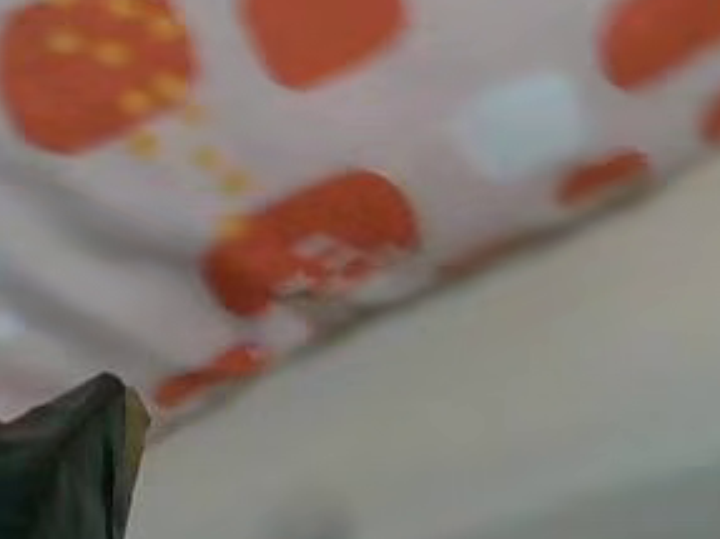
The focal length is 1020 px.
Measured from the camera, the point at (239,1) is 19.0 centimetres away.
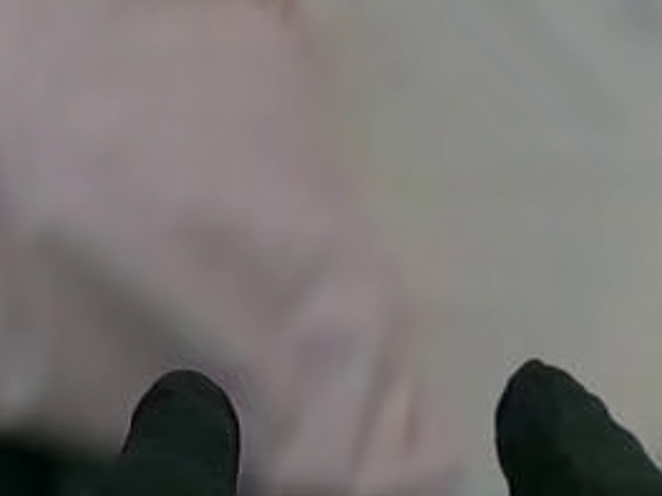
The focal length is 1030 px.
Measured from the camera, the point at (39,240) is 41.6 centimetres away.
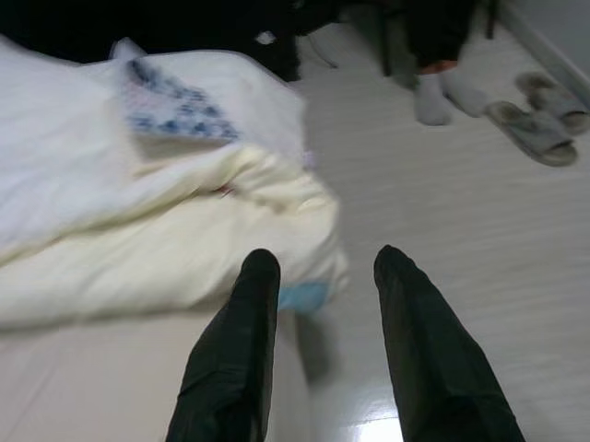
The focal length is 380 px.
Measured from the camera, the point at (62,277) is 37.4 centimetres away.
